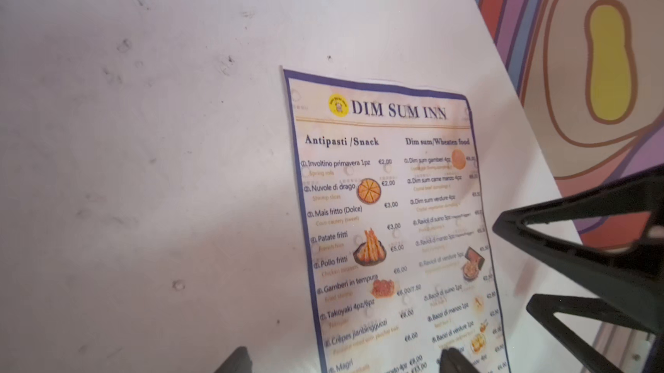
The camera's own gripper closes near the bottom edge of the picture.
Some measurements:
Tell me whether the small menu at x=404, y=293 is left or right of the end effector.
Right, that's it.
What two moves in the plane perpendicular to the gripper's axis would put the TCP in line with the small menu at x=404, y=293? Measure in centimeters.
It's 3.8 centimeters to the right and 2.3 centimeters down.
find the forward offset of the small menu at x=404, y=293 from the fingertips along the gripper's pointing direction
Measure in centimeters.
Looks like 5.9 centimeters.
